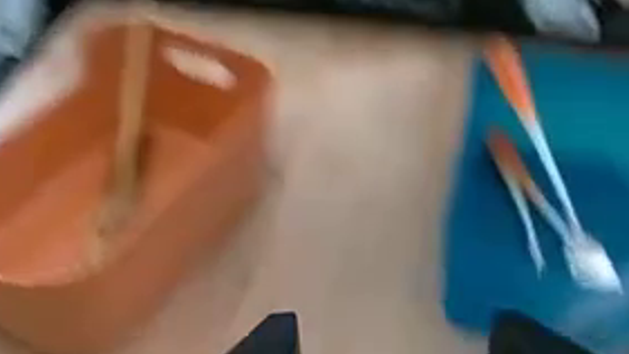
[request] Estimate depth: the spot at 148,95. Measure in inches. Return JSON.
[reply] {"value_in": 19.6}
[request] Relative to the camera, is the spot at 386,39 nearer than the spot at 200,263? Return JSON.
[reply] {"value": false}
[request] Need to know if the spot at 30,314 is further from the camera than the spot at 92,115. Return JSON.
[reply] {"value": false}
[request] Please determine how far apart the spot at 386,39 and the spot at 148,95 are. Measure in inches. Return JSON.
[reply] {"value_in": 8.4}
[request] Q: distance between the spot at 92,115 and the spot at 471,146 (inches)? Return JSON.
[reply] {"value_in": 9.8}
